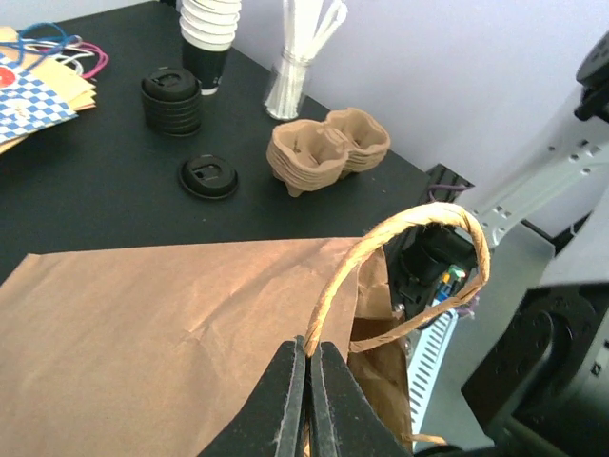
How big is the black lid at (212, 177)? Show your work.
Real size ≈ 8.3 cm
Opposite edges: (179, 177), (237, 177)
Size in pixels = 237 − 179 = 58 px
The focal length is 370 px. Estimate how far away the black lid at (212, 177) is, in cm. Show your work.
Depth = focal length × real size ÷ size in pixels = 370 × 8.3 ÷ 58 = 52.9 cm
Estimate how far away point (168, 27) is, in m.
0.770
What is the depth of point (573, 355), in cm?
14.8
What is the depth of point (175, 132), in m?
0.582
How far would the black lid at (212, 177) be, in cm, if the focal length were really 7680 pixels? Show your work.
Depth = focal length × real size ÷ size in pixels = 7680 × 8.3 ÷ 58 = 1099.0 cm
